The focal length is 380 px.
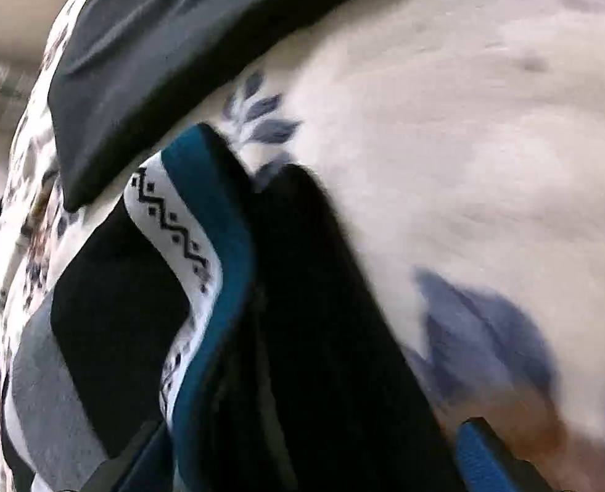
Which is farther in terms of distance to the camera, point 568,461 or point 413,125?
point 413,125

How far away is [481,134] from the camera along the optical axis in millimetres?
102

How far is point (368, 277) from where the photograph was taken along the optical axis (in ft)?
0.39

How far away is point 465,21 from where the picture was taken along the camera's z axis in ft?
0.35

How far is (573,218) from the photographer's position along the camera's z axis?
0.259 ft

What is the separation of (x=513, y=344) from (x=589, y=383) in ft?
0.08

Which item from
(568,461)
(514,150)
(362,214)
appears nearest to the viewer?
(568,461)

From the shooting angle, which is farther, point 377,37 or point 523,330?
point 377,37

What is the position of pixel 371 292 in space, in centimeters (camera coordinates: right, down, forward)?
(2.1, 1.4, 11.7)

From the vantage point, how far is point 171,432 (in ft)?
0.29

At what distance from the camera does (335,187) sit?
0.13 meters

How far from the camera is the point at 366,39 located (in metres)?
0.14

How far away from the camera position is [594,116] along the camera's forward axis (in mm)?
77

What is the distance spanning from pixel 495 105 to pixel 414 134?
0.093 ft

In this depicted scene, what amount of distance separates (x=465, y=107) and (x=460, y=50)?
0.02m

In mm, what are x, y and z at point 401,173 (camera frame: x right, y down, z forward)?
(31, -23, 117)

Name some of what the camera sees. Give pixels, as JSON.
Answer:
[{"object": "garment", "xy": [318, 342]}]

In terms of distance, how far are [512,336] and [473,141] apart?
0.06 metres
